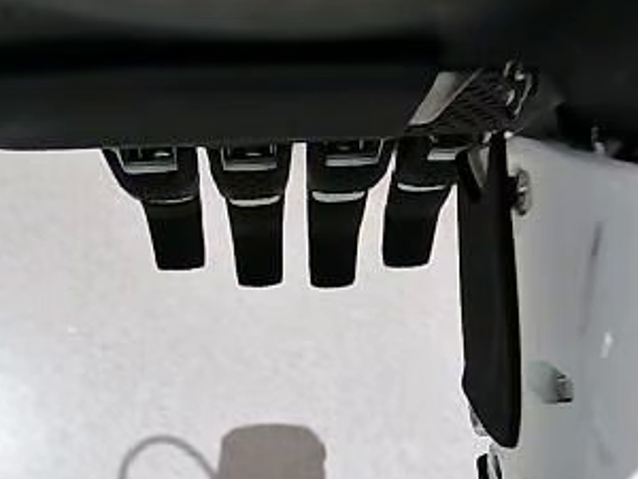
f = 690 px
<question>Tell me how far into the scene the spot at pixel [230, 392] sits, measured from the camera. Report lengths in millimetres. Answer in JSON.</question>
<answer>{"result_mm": 555}</answer>
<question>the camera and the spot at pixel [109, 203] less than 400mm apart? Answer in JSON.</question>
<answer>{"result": false}</answer>
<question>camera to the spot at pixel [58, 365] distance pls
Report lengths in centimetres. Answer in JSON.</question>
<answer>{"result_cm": 55.6}</answer>
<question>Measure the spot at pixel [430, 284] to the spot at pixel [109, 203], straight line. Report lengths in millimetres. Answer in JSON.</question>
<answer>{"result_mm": 308}</answer>
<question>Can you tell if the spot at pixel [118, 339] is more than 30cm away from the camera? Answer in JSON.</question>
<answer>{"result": true}</answer>
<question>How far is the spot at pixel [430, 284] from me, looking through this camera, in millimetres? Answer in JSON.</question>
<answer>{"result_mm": 631}</answer>
